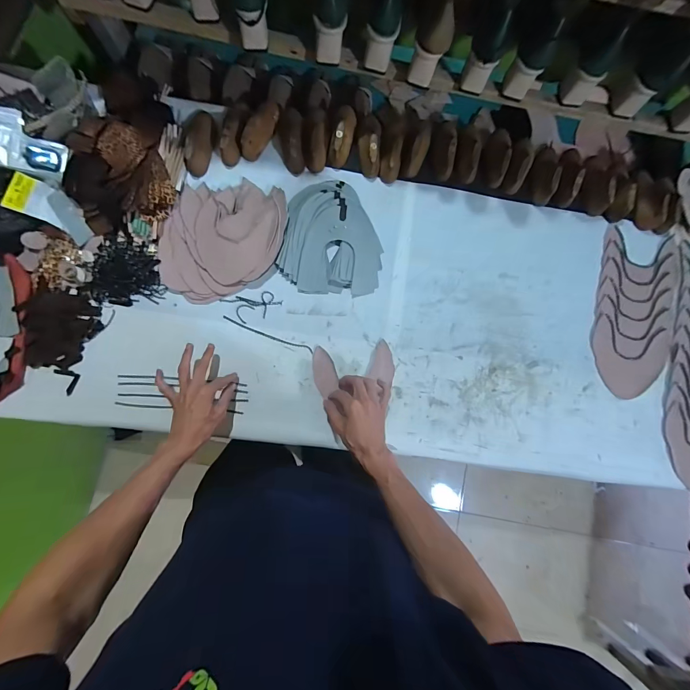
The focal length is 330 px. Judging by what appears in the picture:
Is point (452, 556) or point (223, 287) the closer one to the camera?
point (452, 556)

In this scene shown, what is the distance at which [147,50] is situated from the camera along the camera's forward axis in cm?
76.1

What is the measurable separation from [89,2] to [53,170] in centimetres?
30.9

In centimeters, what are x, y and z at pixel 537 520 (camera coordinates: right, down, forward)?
(83.2, 75.7, 144.5)

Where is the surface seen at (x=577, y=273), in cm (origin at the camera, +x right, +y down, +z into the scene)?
(50.3, -15.4, 72.5)

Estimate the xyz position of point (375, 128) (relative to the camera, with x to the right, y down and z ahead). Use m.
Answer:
(0.063, -0.455, 0.703)

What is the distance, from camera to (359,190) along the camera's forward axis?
0.718 metres

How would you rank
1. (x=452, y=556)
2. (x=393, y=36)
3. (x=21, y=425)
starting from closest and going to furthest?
(x=452, y=556) → (x=393, y=36) → (x=21, y=425)

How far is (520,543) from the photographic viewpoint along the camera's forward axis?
1448mm

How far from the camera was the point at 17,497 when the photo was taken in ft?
2.458

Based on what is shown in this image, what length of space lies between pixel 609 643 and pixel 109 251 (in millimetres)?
2258

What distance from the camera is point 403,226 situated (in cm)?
72.0

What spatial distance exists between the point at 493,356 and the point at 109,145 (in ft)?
2.780

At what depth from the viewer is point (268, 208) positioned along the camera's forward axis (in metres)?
0.670

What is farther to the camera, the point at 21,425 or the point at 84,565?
the point at 21,425

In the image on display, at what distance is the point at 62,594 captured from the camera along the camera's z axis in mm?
303

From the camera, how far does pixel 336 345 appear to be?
676mm

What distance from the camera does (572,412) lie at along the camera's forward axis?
2.297 ft

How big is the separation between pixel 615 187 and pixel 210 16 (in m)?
0.867

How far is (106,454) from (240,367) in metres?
1.097

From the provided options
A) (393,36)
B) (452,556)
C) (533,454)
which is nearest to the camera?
(452,556)

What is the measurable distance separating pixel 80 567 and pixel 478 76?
2.995ft

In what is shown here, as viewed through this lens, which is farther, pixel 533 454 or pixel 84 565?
pixel 533 454
